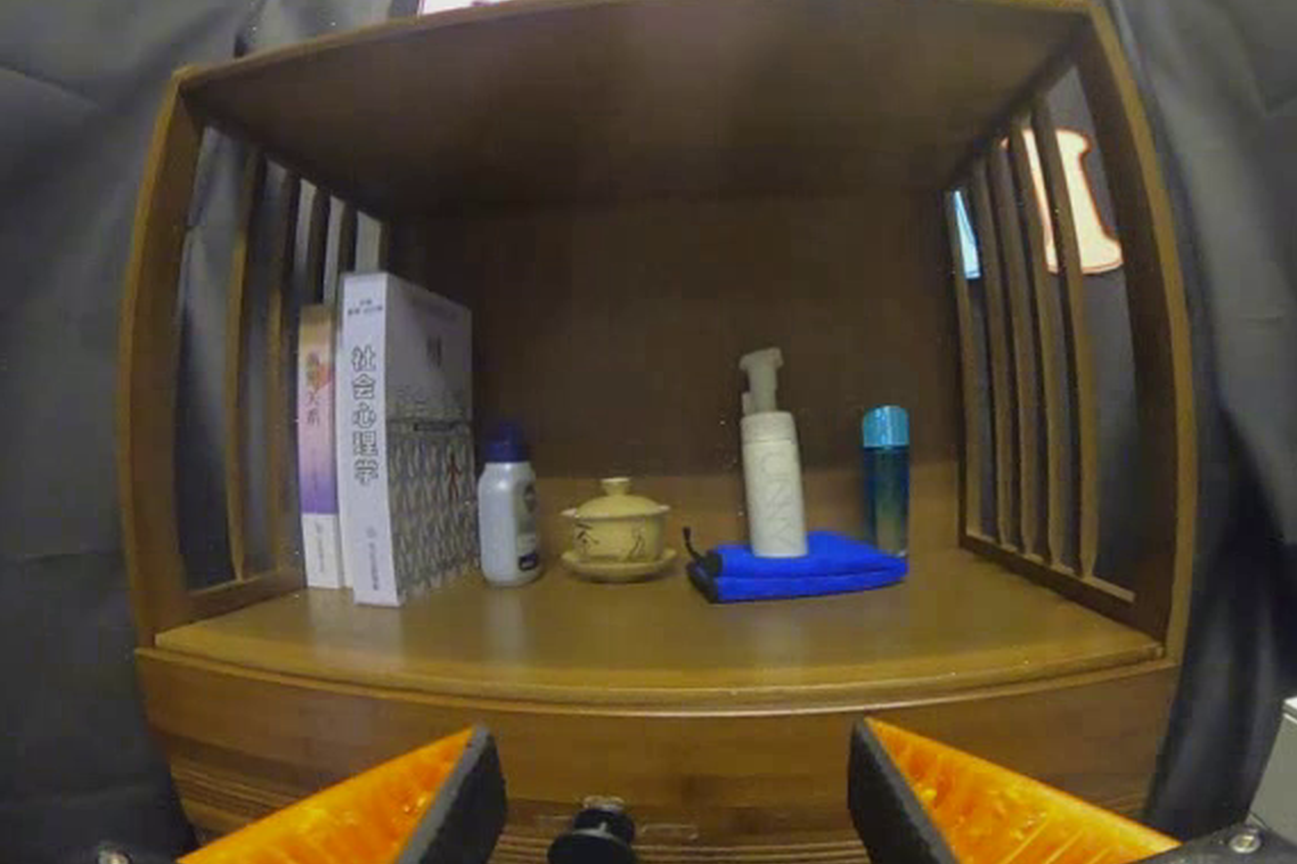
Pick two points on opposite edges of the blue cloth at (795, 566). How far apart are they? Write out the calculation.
Real size: about 14.2 cm
Edge pixels: (692, 577), (900, 556)
Size in the image = sqrt((900 - 692)^2 + (577 - 556)^2) = 209 px
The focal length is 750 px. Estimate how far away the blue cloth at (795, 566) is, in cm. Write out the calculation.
Distance = focal length * real size / size in the image = 750 * 14.2 / 209 = 51.0 cm
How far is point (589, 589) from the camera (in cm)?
51.5
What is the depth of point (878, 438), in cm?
54.4
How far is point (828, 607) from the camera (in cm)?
44.0
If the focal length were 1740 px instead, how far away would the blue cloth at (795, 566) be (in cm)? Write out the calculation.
Distance = focal length * real size / size in the image = 1740 * 14.2 / 209 = 118.2 cm
